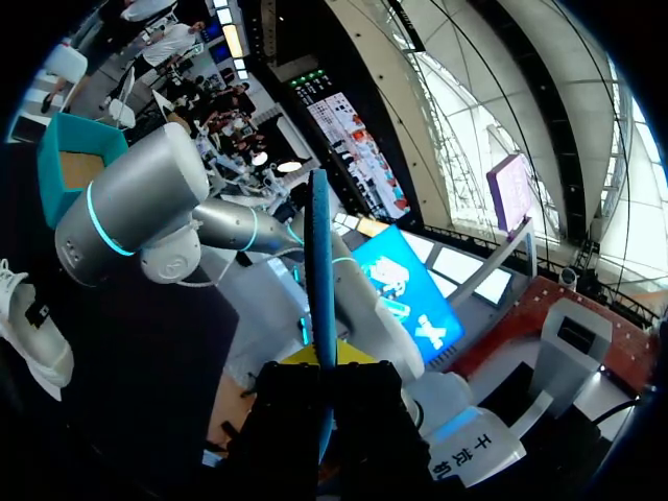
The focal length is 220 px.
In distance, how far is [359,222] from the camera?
24.238ft

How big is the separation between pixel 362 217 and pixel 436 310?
6.145 metres

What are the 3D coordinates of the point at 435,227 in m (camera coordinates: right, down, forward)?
(3.188, -0.877, 6.254)

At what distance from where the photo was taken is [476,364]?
67.43 inches

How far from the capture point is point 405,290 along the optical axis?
1.543 metres

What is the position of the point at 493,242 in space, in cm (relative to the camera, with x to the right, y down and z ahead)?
(348.9, -27.7, 386.8)

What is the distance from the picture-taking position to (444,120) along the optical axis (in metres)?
4.755

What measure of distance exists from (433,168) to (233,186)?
544.6 centimetres

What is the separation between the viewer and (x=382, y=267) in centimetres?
158.5

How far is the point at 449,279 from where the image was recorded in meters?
2.950

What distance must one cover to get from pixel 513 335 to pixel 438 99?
6.213 metres

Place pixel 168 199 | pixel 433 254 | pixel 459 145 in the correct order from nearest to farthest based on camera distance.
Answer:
pixel 168 199 < pixel 433 254 < pixel 459 145

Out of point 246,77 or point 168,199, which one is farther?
point 246,77

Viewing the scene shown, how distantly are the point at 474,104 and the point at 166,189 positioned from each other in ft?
22.014

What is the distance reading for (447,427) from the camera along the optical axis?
313 millimetres

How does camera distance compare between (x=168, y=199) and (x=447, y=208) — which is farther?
(x=447, y=208)

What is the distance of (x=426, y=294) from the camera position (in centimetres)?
152.4
